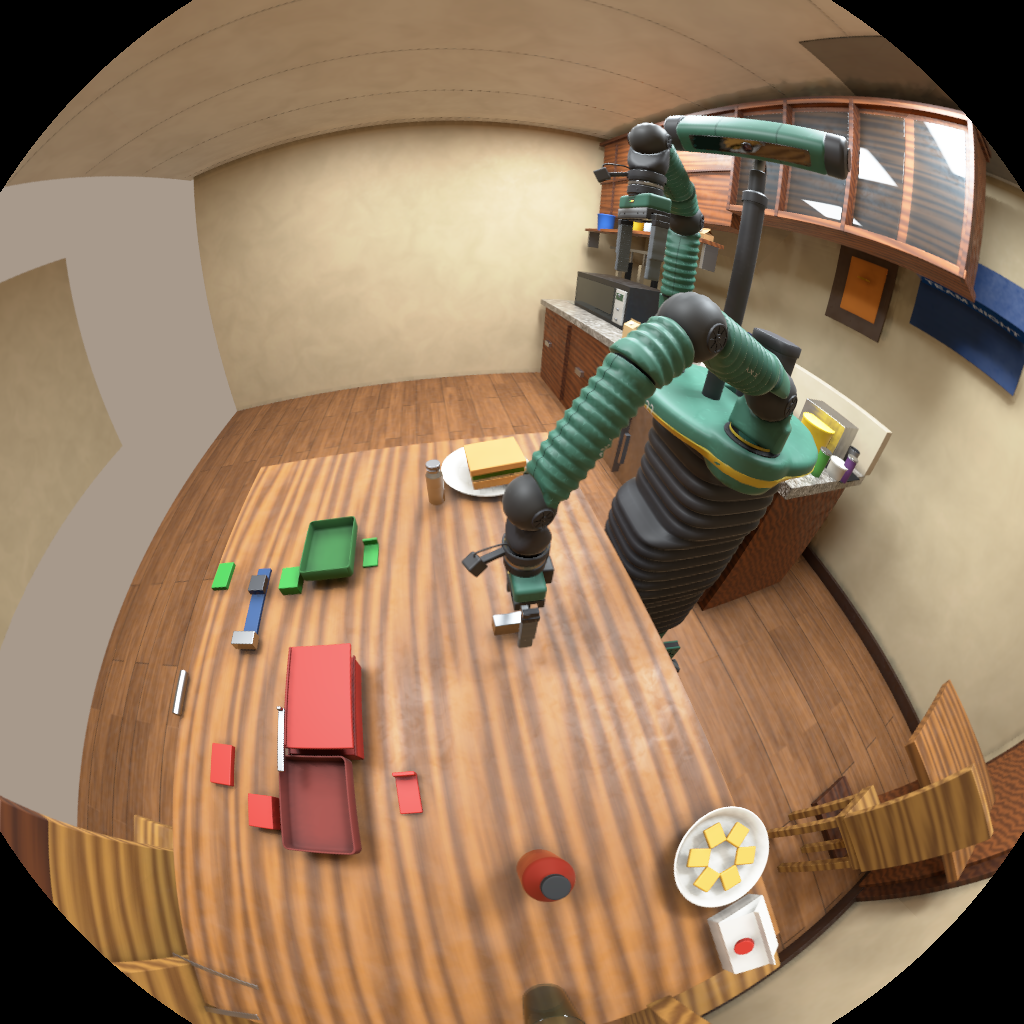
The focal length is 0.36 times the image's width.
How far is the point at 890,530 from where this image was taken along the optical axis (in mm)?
1378

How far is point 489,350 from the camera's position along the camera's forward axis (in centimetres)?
391.9

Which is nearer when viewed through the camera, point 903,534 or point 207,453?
point 903,534

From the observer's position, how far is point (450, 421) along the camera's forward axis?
3.203 m

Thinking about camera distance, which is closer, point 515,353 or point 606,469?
point 606,469

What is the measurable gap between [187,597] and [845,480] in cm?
368.8

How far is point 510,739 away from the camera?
0.520m

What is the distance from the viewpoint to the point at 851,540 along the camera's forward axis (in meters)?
1.698

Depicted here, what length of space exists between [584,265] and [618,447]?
98.69 inches

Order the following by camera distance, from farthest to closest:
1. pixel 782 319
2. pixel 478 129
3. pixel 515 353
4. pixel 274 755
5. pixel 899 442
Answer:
pixel 515 353
pixel 478 129
pixel 782 319
pixel 899 442
pixel 274 755

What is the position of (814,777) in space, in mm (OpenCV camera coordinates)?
(1494, 1312, 996)

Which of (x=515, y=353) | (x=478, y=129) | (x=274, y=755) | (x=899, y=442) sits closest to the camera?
(x=274, y=755)

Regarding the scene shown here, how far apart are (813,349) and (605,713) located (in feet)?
8.997

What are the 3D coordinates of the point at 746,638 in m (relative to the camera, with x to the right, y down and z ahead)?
(1.305, 0.704, 1.648)

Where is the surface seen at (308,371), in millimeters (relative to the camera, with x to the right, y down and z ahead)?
(-2334, -1611, 3508)

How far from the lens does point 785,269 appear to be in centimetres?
173.5

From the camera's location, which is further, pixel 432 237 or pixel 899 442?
pixel 432 237

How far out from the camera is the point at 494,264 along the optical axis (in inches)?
127.44

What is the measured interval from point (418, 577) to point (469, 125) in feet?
13.597

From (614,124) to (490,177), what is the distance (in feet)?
4.483

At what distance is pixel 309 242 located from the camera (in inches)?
100.77

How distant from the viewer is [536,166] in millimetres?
2522

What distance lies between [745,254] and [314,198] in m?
3.935
